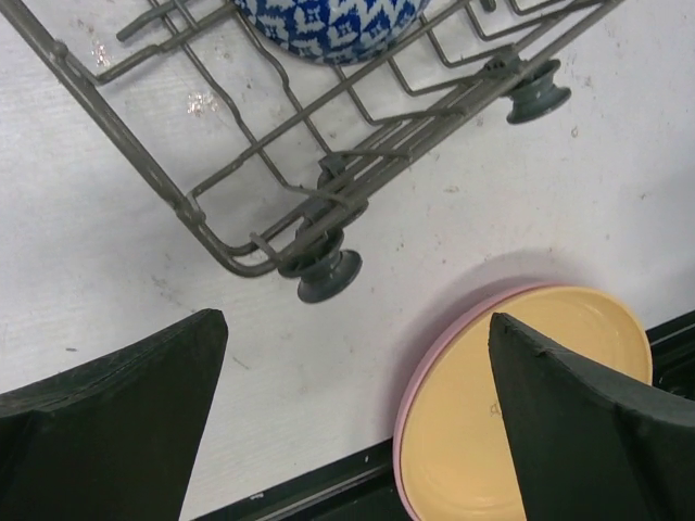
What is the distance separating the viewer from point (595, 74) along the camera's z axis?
1.010 ft

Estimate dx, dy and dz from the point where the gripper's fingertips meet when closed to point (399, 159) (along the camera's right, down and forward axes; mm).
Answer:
(17, -57, 28)

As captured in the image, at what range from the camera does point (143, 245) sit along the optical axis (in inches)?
9.32

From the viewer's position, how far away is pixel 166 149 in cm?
23.1

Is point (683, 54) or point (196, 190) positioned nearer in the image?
point (196, 190)

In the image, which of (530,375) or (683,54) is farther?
(683,54)

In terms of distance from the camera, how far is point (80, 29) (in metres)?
0.209

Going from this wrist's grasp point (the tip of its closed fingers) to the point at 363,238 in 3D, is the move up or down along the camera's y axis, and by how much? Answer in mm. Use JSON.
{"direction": "up", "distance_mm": 32}

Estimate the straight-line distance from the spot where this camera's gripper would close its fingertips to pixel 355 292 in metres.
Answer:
0.133

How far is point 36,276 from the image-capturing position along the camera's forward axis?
22.4 cm

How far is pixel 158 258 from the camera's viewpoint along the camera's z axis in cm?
24.0

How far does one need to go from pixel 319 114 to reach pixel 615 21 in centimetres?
21.7

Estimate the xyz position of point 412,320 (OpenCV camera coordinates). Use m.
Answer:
(0.042, 0.039, 0.300)

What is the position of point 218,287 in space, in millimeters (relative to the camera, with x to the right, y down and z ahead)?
(-68, 14, 254)

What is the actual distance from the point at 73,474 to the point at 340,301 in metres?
0.208

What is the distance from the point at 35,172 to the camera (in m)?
0.215

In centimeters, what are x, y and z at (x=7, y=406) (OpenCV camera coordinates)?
(-5.4, 2.3, 7.6)

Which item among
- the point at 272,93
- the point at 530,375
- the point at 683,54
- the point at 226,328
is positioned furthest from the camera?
the point at 683,54

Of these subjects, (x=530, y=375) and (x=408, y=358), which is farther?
(x=408, y=358)

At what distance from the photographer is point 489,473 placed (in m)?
0.338

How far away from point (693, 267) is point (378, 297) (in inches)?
11.73

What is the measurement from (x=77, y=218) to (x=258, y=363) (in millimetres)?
118

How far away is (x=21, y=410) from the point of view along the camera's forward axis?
71 millimetres

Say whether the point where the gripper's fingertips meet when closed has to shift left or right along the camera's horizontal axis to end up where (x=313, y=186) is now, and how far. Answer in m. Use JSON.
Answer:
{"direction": "left", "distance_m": 0.021}

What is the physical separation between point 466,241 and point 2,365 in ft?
0.847

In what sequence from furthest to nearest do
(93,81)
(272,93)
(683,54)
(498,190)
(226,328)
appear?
(683,54), (498,190), (272,93), (93,81), (226,328)

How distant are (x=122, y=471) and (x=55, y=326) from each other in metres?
0.171
